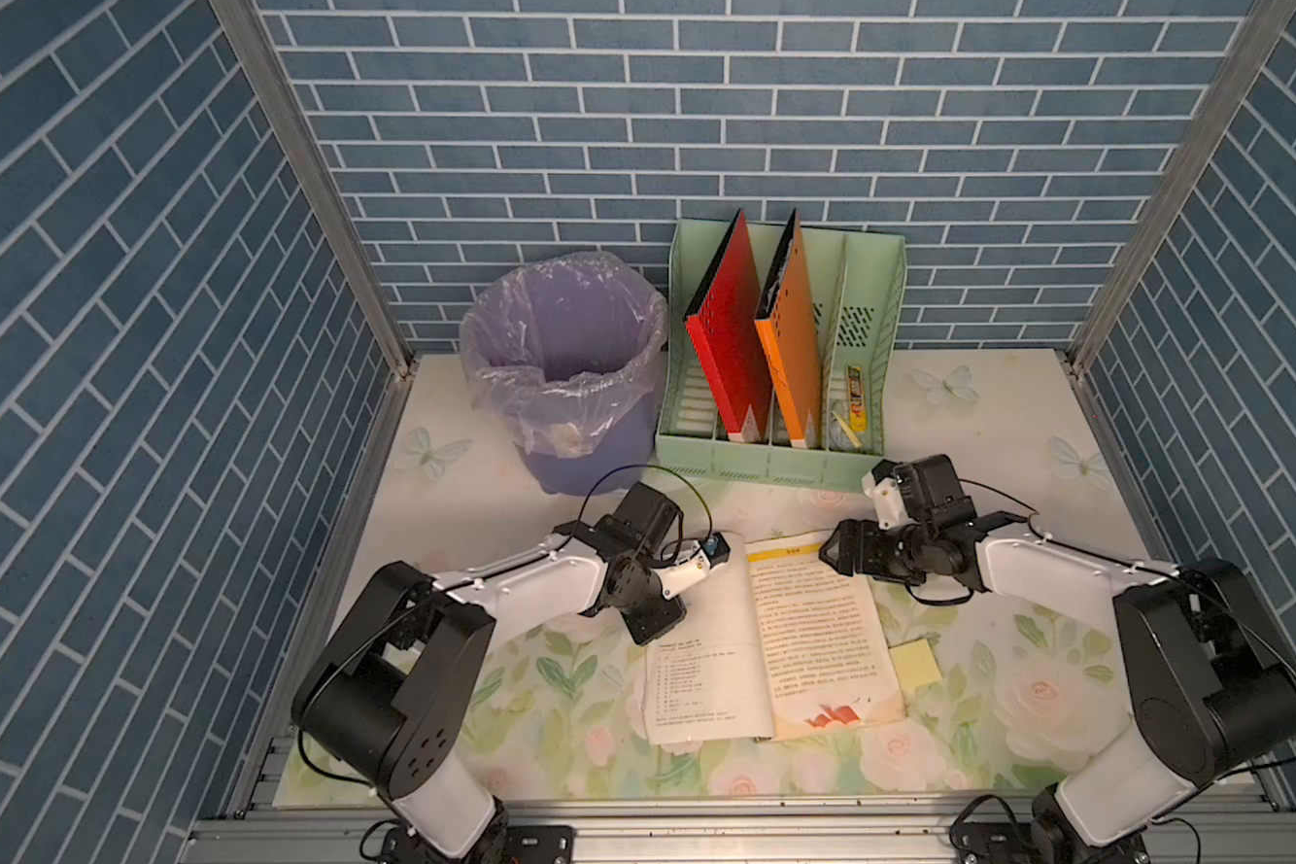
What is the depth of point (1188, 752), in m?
0.467
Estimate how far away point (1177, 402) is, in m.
1.019
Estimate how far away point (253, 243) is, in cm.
87.7
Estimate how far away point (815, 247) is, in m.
1.047
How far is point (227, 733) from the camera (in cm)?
83.2
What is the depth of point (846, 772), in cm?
81.5
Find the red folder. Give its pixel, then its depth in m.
(728, 326), 0.873 m
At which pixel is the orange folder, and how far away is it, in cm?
(784, 315), 87.9 cm
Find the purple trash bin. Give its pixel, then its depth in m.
(563, 355), 1.040 m
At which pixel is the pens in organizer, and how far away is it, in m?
(857, 421), 1.128 m
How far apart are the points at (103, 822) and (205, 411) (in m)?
0.400
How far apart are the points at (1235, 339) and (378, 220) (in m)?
1.191
